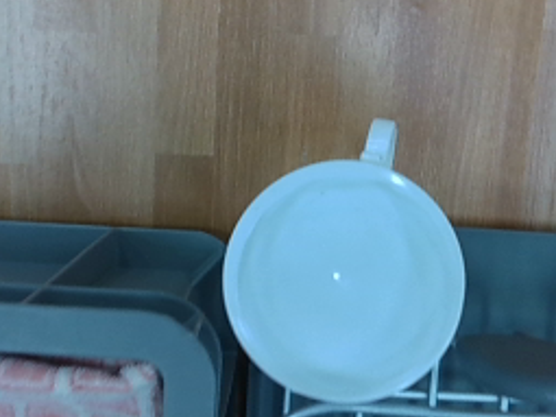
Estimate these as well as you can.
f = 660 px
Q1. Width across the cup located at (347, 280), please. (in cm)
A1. I'd estimate 6.5 cm.

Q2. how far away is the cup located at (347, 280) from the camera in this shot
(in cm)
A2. 19.1 cm, roughly.

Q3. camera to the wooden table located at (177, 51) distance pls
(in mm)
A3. Looks like 303 mm.

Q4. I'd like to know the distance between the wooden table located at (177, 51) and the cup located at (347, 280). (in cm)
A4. 15.9 cm

